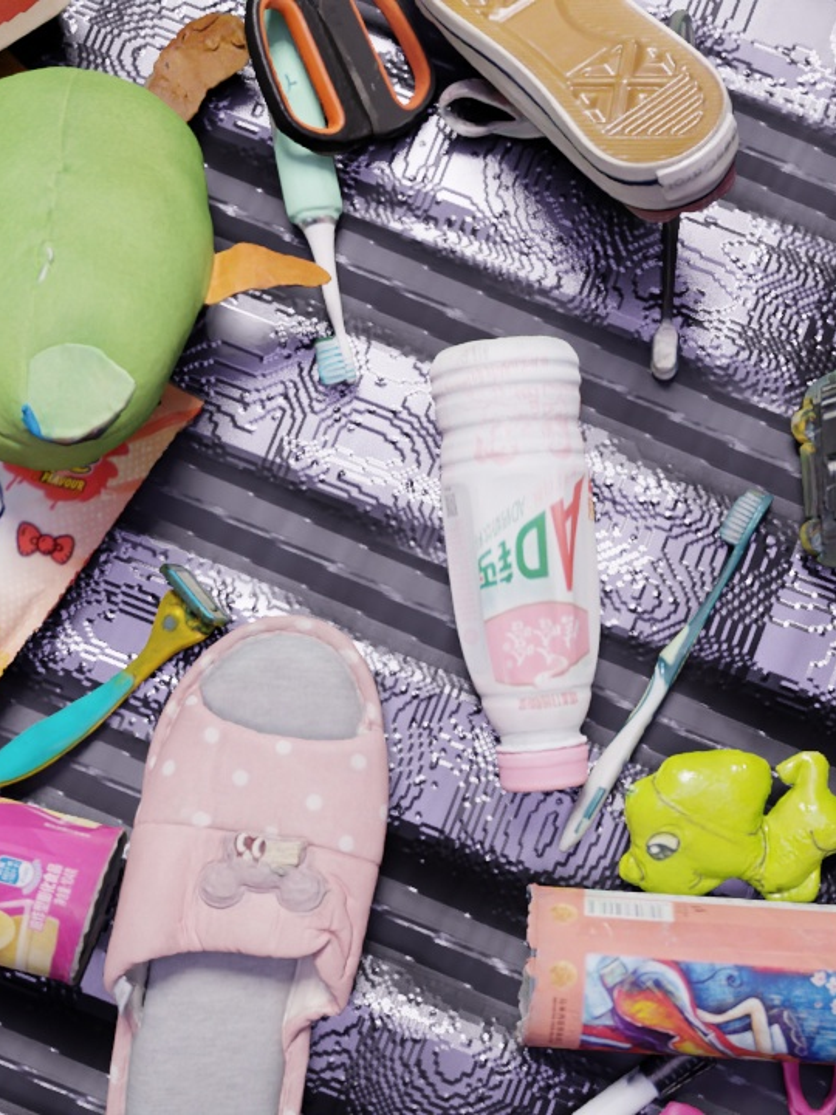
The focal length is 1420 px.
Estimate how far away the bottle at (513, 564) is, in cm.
63.3
